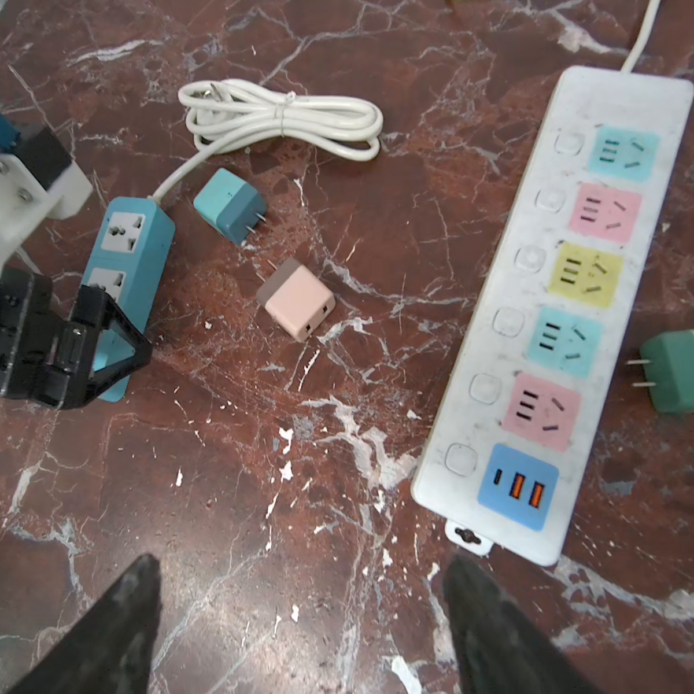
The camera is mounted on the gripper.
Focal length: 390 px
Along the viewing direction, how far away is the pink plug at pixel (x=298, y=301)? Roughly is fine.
roughly 28 cm

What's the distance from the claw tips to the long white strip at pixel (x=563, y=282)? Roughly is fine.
roughly 24 cm

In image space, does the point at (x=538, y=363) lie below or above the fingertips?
above

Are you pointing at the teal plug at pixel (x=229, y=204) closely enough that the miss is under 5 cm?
no

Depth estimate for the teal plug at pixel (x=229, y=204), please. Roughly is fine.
roughly 32 cm

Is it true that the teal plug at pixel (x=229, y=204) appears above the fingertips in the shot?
yes

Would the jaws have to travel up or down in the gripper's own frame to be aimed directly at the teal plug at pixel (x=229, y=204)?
up

